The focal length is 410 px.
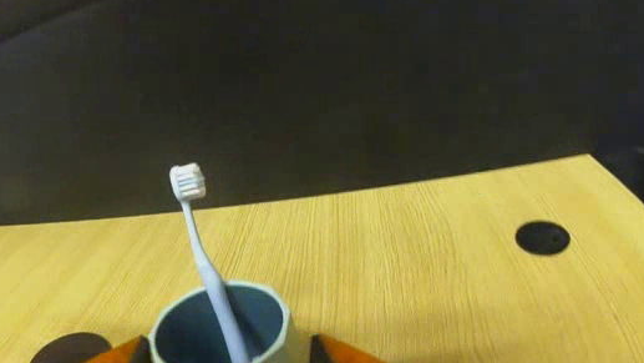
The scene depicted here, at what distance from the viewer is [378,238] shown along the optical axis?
0.37 metres

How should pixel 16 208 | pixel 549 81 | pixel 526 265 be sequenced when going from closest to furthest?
pixel 526 265, pixel 549 81, pixel 16 208

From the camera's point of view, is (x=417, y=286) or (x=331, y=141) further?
(x=331, y=141)

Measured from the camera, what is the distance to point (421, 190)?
42.5 cm

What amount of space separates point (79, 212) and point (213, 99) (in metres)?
0.30

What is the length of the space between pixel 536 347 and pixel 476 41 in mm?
288

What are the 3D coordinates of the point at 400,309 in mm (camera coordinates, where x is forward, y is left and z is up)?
(283, -63, -107)

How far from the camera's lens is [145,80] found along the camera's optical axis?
1.188 ft

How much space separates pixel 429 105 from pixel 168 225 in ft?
1.09

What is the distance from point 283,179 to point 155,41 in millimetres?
214

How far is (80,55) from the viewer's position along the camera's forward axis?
0.34 m

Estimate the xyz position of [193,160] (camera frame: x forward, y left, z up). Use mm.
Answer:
(426, 142, 27)

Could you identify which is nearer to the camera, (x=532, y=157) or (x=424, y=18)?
(x=424, y=18)

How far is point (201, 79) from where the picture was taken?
1.188ft

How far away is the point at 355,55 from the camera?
1.141 feet

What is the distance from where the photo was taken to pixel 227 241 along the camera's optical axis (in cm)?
40.5

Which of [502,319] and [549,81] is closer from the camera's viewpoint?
[502,319]

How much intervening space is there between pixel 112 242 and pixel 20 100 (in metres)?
0.24

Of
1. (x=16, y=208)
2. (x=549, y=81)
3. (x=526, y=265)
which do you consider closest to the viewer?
(x=526, y=265)

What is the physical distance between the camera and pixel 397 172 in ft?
1.42

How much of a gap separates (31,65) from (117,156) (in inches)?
6.45

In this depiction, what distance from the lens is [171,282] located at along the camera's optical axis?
35.3cm

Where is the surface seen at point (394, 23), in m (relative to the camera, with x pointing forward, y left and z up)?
(0.327, -0.071, 0.155)
